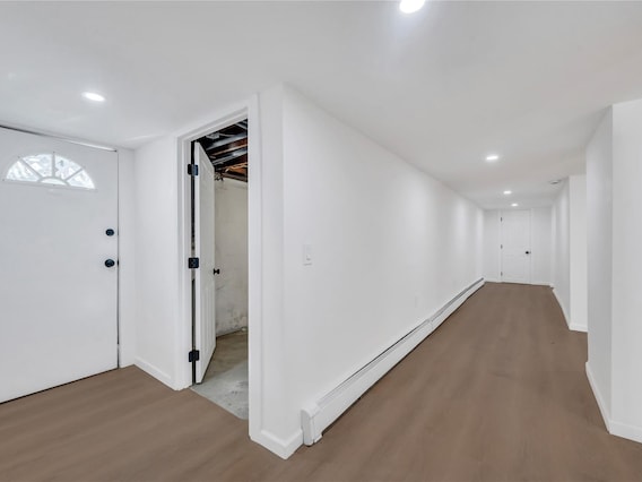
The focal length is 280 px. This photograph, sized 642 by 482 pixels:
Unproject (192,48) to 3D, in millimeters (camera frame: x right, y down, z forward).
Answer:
(-636, -947, 1369)

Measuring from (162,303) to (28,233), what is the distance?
4.06 feet

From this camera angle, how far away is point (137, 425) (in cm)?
195

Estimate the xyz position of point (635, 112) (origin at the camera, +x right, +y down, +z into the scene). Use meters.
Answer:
(2.08, -0.85, 2.01)

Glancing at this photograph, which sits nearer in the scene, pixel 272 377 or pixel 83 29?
pixel 83 29

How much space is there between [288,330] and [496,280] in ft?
30.1

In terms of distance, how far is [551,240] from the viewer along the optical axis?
26.6ft

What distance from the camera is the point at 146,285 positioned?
110 inches

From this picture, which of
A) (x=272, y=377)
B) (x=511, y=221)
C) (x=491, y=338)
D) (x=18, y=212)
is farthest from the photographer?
(x=511, y=221)

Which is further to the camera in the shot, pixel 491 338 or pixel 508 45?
pixel 491 338

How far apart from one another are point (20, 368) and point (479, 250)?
9.28 metres

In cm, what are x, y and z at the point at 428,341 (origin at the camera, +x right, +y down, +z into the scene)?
(139, 131, 381)

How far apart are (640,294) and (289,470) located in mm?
2447

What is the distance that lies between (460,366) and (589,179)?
2130 millimetres

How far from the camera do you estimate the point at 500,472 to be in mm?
1652

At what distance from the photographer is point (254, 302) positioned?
185 centimetres

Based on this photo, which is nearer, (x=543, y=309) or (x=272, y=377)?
(x=272, y=377)

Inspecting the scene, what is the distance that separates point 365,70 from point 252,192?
982 mm

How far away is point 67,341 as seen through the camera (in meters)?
2.50

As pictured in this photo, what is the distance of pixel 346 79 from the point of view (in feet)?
5.58

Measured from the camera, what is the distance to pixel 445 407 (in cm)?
227

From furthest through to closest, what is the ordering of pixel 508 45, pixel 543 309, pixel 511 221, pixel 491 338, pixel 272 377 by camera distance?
pixel 511 221
pixel 543 309
pixel 491 338
pixel 272 377
pixel 508 45

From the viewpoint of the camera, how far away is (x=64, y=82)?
162 cm
